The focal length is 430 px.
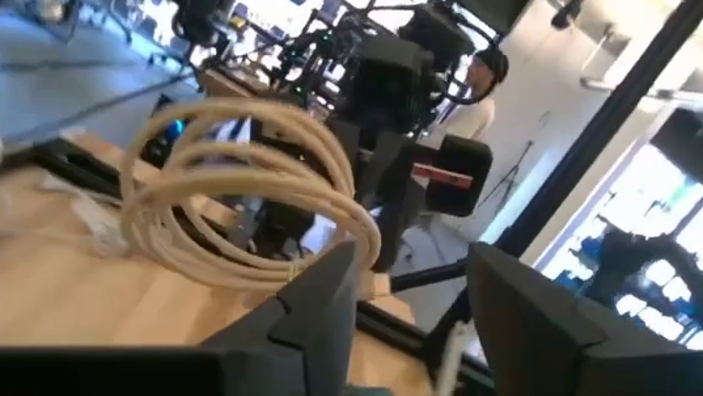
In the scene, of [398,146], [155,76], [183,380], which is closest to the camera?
[183,380]

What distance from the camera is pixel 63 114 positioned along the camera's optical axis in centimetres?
268.4

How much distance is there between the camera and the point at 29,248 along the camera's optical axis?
51.9cm

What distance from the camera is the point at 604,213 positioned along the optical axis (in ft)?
15.376

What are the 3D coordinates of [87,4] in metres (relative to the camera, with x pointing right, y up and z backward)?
(-2.579, 1.890, -4.230)

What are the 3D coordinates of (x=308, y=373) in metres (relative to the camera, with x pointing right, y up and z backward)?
(-0.006, -0.025, -0.061)

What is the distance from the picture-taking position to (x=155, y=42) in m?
4.395

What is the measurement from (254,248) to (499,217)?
4369mm

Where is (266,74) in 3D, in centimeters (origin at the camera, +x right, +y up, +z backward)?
(-50.2, 73.6, -254.0)

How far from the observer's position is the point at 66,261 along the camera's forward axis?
0.532m

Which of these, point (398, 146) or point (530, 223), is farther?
point (530, 223)

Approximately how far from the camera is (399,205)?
13.54 inches

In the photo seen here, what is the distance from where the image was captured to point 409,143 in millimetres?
315

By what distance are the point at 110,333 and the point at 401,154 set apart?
0.390m

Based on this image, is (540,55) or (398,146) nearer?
(398,146)

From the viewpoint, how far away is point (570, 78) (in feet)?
14.331

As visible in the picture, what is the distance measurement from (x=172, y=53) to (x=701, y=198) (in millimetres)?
5961

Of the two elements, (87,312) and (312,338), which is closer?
(312,338)

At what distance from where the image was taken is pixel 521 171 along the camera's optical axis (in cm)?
459.7

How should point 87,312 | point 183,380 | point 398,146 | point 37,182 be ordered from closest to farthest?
1. point 183,380
2. point 398,146
3. point 87,312
4. point 37,182

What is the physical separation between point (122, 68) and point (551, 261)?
479.5cm

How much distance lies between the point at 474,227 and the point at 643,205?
1944 millimetres

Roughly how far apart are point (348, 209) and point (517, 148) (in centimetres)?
476.5
